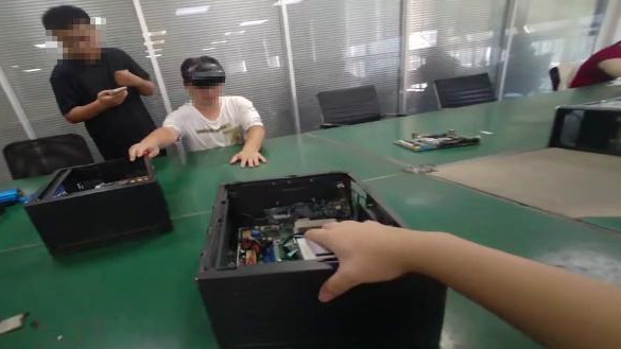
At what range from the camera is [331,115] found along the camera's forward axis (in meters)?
2.533

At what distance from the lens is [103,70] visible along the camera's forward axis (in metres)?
1.500

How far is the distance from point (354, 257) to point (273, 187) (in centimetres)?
38.4

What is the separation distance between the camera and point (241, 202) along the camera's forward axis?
0.705 metres

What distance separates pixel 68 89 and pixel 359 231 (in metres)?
1.773

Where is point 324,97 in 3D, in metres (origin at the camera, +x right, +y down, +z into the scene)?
(0.079, -0.750, 2.542)

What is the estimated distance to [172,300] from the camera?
52.9 cm

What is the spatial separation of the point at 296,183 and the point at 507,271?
453mm

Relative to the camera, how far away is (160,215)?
28.89 inches

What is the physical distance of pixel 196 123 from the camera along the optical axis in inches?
61.60

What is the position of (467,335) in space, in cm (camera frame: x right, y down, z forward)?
(18.5, 26.4, 46.6)

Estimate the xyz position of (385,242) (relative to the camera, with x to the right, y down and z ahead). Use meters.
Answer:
(0.066, 0.085, 0.338)

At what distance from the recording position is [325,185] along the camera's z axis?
0.719 m

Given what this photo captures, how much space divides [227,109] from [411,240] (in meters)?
1.473

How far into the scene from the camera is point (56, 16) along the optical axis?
1214 mm

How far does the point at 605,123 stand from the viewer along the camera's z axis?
120.6 centimetres
